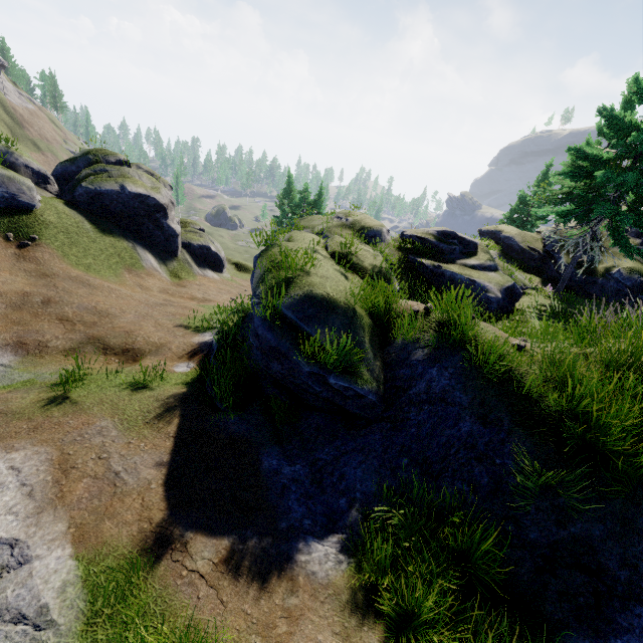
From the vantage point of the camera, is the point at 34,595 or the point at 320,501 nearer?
the point at 34,595

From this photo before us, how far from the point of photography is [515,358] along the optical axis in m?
5.34

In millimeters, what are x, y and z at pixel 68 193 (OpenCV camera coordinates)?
(-12980, -6580, 16516)

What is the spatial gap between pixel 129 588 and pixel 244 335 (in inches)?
233

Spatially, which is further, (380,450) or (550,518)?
(380,450)

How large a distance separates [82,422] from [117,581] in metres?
3.29

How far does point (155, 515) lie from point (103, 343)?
7171mm

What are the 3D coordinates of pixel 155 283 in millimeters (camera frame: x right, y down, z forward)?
(-9277, -2102, 17938)

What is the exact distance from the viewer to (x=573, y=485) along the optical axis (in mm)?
4449

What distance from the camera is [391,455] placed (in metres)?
5.88

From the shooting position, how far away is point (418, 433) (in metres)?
5.82

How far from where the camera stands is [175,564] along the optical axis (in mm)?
4254

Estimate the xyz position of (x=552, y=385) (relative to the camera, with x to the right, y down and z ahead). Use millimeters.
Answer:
(3858, 1067, 5379)

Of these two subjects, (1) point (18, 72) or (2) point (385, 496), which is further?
(1) point (18, 72)

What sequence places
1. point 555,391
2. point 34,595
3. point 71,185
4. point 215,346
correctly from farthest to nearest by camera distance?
point 71,185, point 215,346, point 555,391, point 34,595

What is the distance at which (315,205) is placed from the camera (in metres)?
43.3

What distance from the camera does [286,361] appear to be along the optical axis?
608cm

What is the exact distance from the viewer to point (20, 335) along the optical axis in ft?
31.2

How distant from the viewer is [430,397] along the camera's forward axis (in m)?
5.89

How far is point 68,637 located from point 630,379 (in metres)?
7.83

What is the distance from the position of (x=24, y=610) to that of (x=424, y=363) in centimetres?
645

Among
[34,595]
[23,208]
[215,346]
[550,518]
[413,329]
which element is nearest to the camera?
[34,595]

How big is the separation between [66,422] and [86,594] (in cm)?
338
